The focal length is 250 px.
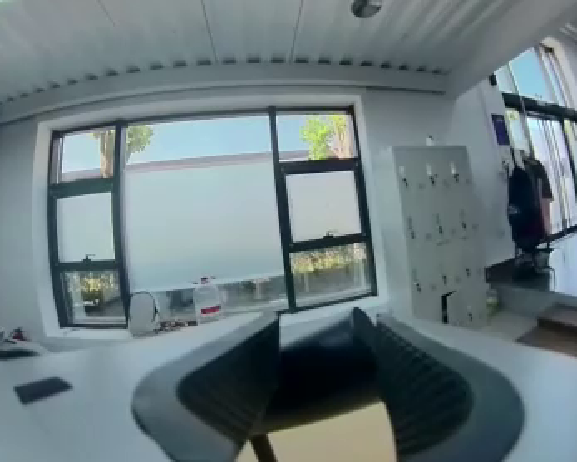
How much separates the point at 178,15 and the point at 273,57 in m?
0.954

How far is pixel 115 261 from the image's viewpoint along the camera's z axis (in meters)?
2.400

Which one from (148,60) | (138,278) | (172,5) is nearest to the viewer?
(172,5)

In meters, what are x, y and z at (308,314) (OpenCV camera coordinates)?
(0.185, 0.839, 2.480)

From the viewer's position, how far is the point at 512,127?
2.798 meters

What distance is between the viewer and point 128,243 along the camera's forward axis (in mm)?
2451

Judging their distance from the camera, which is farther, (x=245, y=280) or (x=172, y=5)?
(x=245, y=280)

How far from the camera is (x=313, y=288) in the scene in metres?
2.683

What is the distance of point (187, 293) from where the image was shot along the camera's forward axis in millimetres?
2506

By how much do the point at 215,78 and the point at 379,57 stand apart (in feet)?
5.548

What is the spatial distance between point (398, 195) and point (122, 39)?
2.664 metres

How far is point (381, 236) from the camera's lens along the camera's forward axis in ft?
7.718

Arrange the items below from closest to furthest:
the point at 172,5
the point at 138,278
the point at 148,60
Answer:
the point at 172,5 < the point at 148,60 < the point at 138,278

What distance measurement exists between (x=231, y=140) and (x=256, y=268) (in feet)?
4.434

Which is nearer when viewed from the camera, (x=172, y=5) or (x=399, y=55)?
(x=172, y=5)

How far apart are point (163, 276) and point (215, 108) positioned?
1793mm

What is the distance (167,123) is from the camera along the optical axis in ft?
8.037

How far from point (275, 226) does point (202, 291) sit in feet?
3.106

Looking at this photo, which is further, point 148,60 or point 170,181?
point 170,181

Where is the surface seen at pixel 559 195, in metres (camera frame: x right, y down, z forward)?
(4.817, -0.441, 2.914)

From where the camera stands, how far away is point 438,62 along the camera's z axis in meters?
2.067

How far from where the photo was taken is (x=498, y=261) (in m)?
2.563

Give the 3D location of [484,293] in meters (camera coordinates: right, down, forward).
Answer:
(1.891, 0.691, 2.023)
